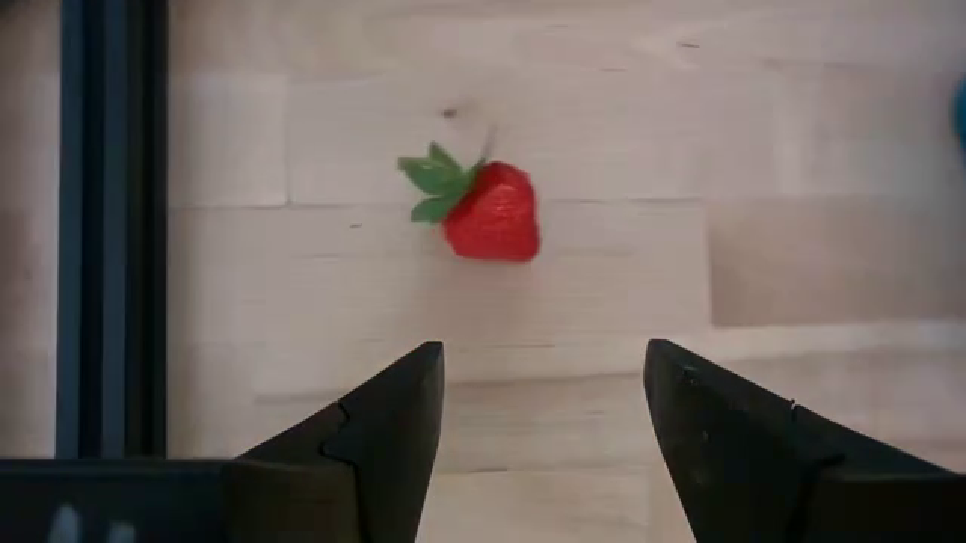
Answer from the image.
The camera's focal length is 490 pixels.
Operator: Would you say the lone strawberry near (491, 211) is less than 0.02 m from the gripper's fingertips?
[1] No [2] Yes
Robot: 1
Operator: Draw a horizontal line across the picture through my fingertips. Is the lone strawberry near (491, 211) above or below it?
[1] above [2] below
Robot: 1
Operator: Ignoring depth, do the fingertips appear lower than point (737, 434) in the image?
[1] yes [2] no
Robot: 2
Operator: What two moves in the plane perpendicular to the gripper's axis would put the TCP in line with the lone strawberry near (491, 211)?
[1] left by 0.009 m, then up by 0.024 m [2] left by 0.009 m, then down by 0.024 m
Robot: 1
